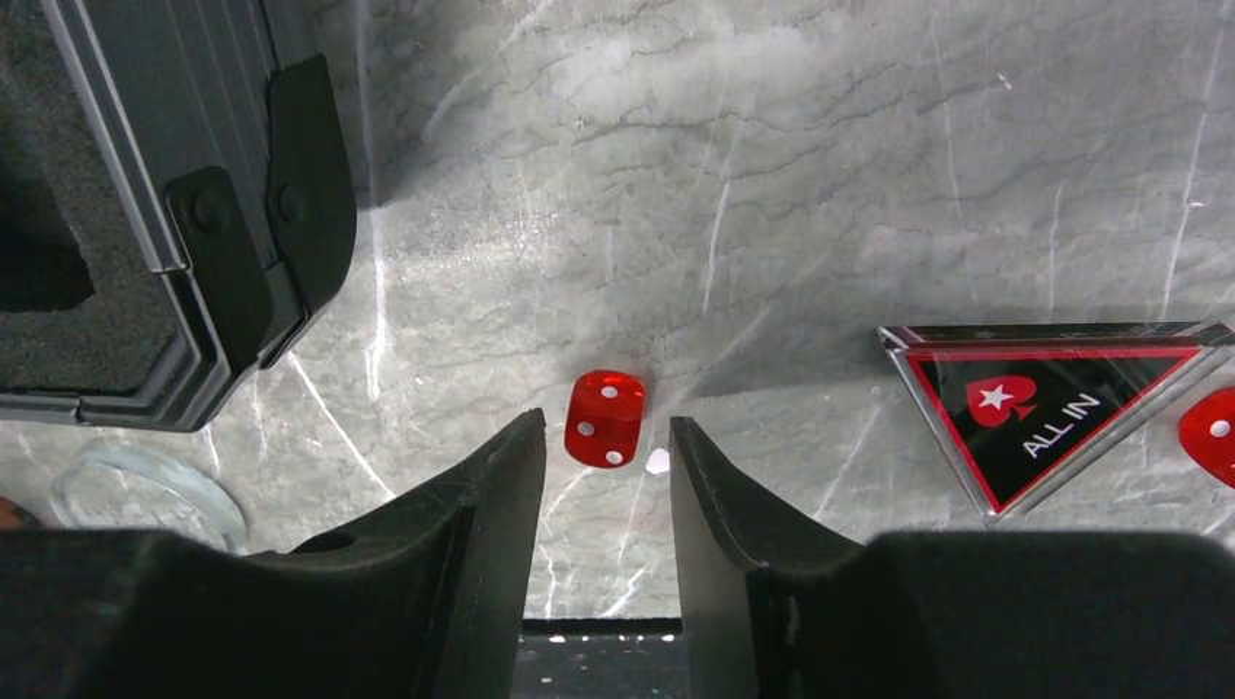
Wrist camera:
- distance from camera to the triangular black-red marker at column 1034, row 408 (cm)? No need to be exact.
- The camera is 14 cm from the triangular black-red marker at column 1034, row 408.
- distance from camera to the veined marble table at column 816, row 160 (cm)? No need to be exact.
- The camera is 12 cm from the veined marble table at column 816, row 160.
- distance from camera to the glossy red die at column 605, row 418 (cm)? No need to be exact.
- The camera is 15 cm from the glossy red die at column 605, row 418.
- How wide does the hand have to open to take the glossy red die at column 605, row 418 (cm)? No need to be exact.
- Around 2 cm, I'd say.
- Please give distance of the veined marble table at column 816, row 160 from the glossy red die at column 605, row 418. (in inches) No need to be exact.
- It's about 3 in.
